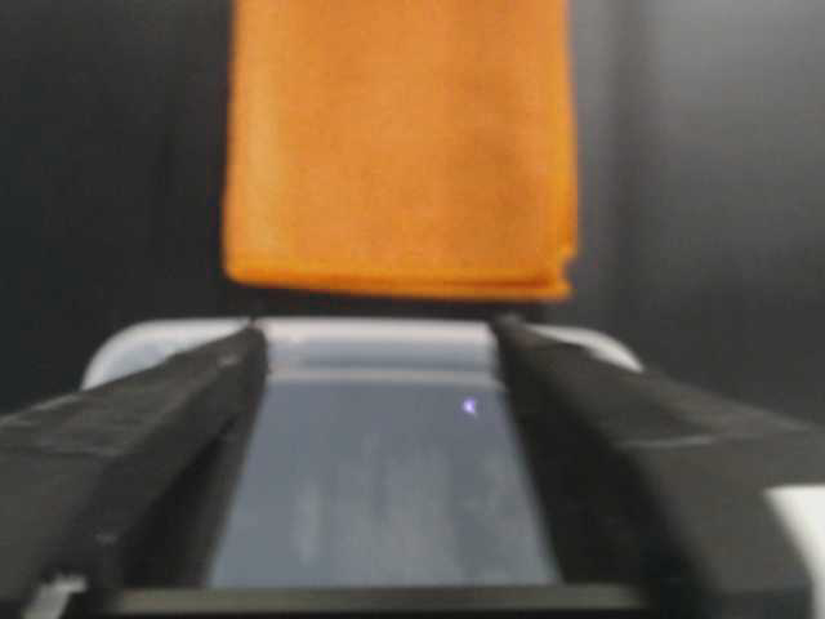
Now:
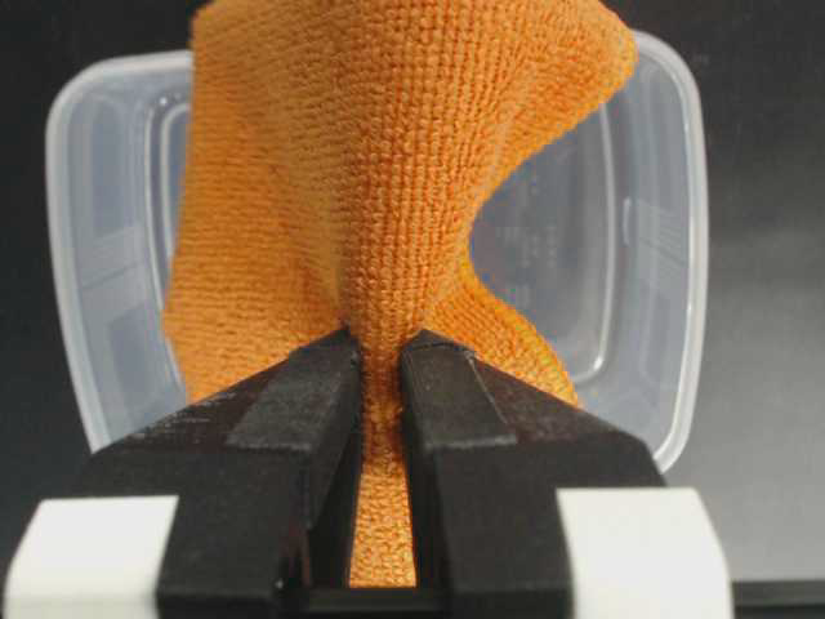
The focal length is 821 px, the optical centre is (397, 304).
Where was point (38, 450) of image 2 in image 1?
out of view
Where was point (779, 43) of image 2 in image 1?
[717, 355]
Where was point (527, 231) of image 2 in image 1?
[501, 506]
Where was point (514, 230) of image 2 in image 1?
[489, 504]
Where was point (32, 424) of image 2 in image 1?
out of view
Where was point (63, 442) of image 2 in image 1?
out of view
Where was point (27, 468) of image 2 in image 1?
out of view
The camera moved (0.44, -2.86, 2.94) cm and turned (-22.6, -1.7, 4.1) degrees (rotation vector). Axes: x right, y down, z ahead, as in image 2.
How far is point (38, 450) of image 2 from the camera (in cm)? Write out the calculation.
Match in image 1: out of view, so can't triangulate
Depth by eye ~ 35.6 cm
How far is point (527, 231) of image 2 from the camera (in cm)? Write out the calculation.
Match in image 1: (501, 506)
Lens distortion: small
Without the rotation = (501, 506) rotated by (22.6, 1.7, -4.1) degrees = (527, 169)
Disparity in y = 169 - 231 = -62 px
Pixels from centre = 169 - 304 = -135 px
Depth = (focal length * move down - pixels from centre * move ahead) / disparity = (821 * (-2.86) - (-135) * 2.94) / (-62) = (-2348.06 - (-396.9)) / (-62) = -1951.16 / (-62) = 31.5 cm
